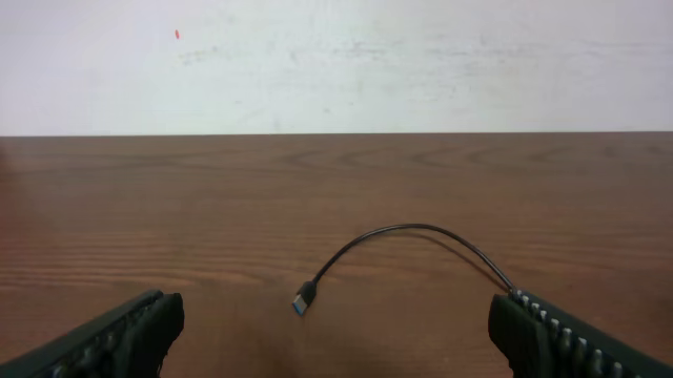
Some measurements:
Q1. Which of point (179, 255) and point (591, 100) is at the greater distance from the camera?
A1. point (591, 100)

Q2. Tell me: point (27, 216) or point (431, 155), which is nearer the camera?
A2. point (27, 216)

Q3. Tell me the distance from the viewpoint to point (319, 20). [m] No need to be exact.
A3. 0.52

